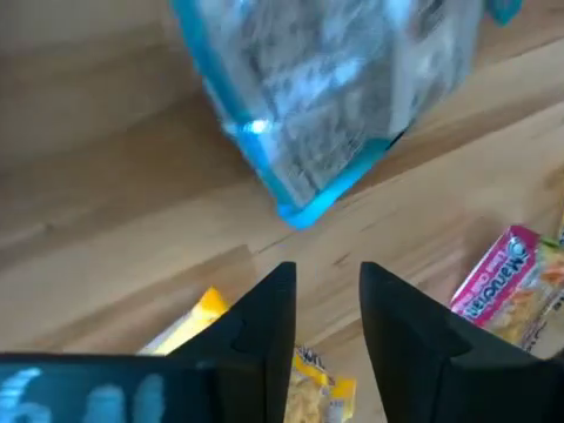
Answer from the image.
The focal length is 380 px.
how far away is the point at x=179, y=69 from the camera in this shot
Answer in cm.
14.7
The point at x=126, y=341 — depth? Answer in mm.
176
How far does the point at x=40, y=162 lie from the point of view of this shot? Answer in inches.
5.4
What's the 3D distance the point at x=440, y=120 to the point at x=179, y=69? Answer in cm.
14.9
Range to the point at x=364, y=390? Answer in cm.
27.9
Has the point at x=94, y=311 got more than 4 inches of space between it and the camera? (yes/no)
yes
